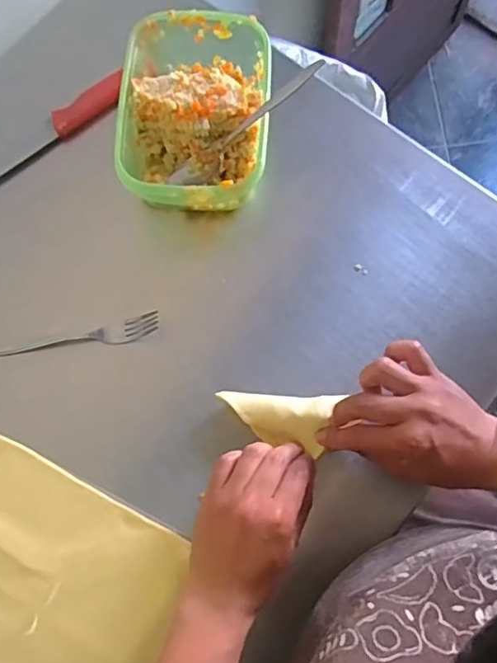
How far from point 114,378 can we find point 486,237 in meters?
0.37

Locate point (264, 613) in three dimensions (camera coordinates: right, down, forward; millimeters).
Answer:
(16, 282, 575)

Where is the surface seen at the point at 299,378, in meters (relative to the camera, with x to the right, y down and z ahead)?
(0.046, 0.042, 0.520)

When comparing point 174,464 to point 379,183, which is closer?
point 174,464

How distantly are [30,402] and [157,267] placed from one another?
0.17 metres

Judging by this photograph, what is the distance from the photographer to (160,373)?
525 mm

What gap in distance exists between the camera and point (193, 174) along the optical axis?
0.56 meters

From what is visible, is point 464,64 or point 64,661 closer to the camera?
point 64,661

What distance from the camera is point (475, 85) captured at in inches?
64.85

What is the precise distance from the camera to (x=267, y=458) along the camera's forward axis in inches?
17.54

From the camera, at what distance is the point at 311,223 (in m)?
0.57

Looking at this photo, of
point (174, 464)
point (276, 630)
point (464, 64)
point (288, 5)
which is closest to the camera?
point (174, 464)

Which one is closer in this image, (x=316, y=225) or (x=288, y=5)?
(x=316, y=225)

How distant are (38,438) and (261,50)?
0.41m

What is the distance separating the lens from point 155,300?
54.7 centimetres

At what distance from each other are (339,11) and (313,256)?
2.214ft

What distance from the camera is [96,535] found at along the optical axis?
480 millimetres

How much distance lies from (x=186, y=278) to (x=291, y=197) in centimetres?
12.9

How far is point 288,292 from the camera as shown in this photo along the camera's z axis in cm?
55.1

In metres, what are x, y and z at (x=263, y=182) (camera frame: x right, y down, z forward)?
(0.015, -0.145, 0.578)

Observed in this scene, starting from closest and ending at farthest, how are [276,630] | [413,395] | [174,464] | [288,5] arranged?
1. [413,395]
2. [174,464]
3. [276,630]
4. [288,5]

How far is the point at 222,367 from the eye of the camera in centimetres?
52.8

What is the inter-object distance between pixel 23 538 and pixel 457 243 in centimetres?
46.5
